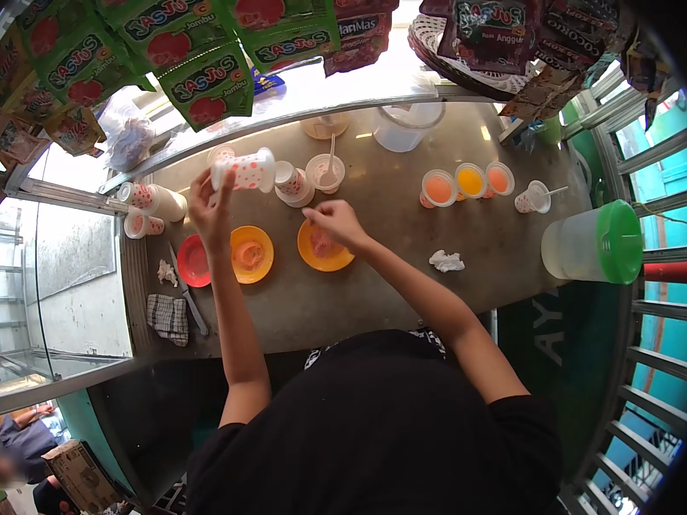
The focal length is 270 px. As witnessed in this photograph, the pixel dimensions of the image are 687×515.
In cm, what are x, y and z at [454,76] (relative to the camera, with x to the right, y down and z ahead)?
(17.7, -27.5, 30.7)

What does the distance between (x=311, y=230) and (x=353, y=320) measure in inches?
8.07

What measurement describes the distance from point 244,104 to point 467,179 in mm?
431

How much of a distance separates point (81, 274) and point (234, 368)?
602 mm

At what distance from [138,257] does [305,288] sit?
449mm

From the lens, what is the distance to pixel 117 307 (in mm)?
451

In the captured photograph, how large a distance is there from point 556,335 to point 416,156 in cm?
96.4

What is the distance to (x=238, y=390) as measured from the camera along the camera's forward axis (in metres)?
0.321

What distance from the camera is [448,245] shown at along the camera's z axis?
0.539m

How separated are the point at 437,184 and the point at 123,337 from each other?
77.1 cm

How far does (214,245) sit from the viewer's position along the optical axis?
332 millimetres

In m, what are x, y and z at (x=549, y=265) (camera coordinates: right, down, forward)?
(0.503, 0.014, 0.496)

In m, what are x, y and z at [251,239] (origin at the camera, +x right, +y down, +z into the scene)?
(-0.199, -0.039, 0.550)

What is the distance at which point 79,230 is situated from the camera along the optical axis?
488 millimetres

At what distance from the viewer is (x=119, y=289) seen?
0.455 metres

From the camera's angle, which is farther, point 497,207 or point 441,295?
point 497,207

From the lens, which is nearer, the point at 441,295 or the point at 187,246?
the point at 441,295

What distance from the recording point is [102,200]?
14.89 inches

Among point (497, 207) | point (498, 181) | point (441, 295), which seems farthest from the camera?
point (497, 207)

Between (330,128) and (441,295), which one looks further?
(330,128)

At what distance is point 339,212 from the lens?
0.438 metres

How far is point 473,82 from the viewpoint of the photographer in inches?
11.82

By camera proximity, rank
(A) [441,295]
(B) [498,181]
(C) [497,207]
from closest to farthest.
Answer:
1. (A) [441,295]
2. (B) [498,181]
3. (C) [497,207]
